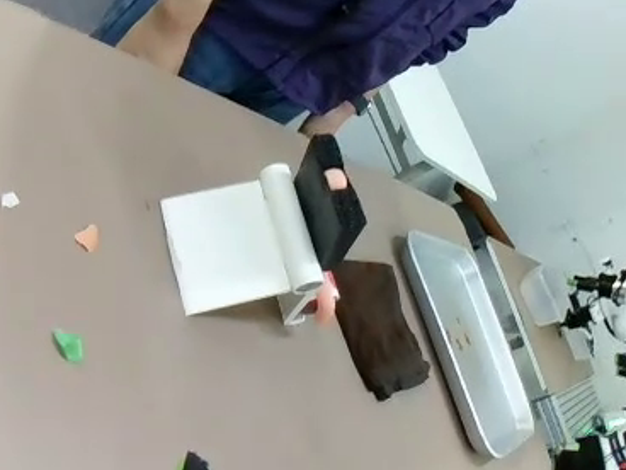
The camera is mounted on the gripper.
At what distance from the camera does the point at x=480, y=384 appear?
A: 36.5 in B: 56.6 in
A

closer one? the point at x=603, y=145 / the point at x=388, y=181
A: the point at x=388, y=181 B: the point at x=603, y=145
A

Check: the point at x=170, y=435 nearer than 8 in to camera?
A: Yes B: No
B

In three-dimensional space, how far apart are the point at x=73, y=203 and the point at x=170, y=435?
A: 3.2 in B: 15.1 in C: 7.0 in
C

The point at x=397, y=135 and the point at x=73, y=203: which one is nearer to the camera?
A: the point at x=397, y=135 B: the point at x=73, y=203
B

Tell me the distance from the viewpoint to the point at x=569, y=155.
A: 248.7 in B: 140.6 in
B

